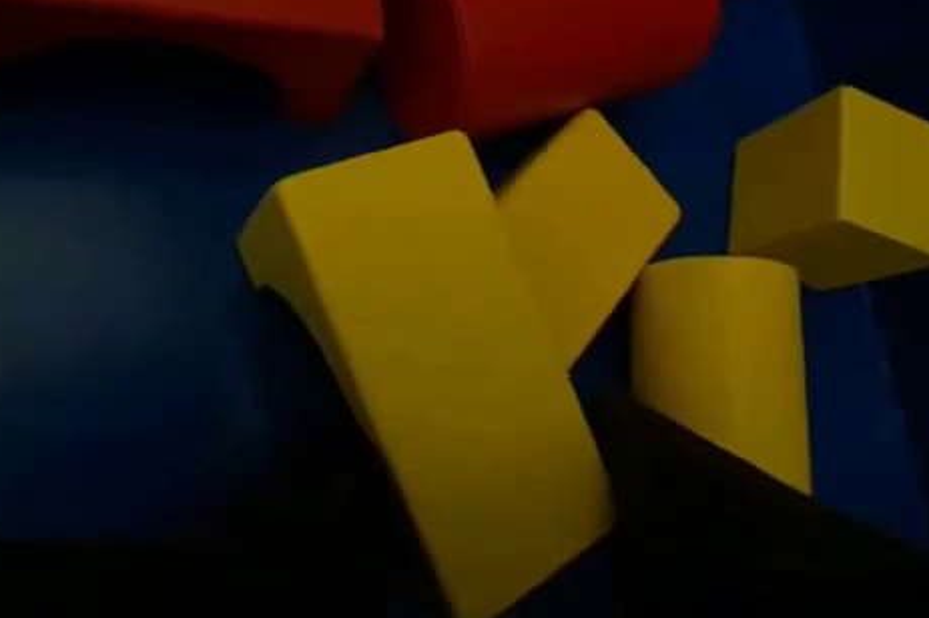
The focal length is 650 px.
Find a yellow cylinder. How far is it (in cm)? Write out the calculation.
Location: (721, 362)
Endpoints: (632, 381), (804, 372)
Span in the image = sqrt((804 - 632)**2 + (381 - 372)**2) = 172 px
Real span ~ 3.0 cm
Depth = focal length * real span / span in the image = 650 * 3.0 / 172 = 11.3 cm
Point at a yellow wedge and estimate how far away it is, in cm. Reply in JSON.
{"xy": [420, 348], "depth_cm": 8.5}
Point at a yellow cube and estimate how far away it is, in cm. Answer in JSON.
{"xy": [839, 181], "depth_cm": 13.0}
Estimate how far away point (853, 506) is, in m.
0.157
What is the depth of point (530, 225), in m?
0.113
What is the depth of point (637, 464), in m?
0.081
